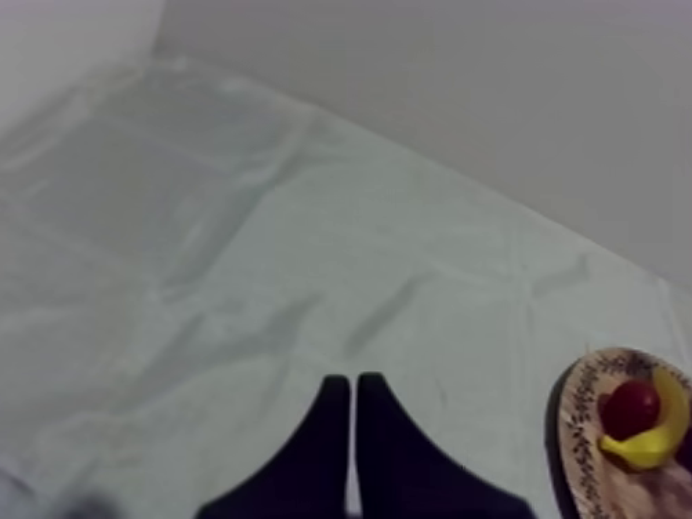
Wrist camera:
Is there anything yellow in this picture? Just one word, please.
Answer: Yes
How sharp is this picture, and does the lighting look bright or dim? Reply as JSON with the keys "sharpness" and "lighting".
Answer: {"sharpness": "soft and slightly blurry", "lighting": "dim"}
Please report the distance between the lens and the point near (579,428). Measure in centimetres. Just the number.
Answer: 38
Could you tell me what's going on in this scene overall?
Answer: A pale, wrinkled covering is spread over a surface in front of a plain, light wall, and most of it is empty. At the lower right, a round, patterned dish holding a red fruit and a banana is partly cut off by the edge of the photo. Two dark gripper fingers poke in from the bottom.
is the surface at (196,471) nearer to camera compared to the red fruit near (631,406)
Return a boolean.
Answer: True
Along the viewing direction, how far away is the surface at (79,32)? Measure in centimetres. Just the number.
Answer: 50
